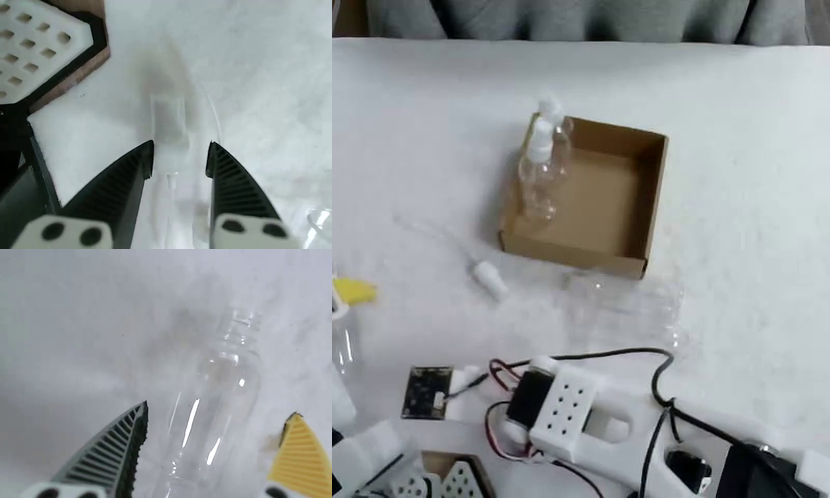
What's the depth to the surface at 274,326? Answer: about 13.1 centimeters
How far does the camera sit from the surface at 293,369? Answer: about 13.7 centimeters
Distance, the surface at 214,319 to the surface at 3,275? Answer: about 11.8 centimeters
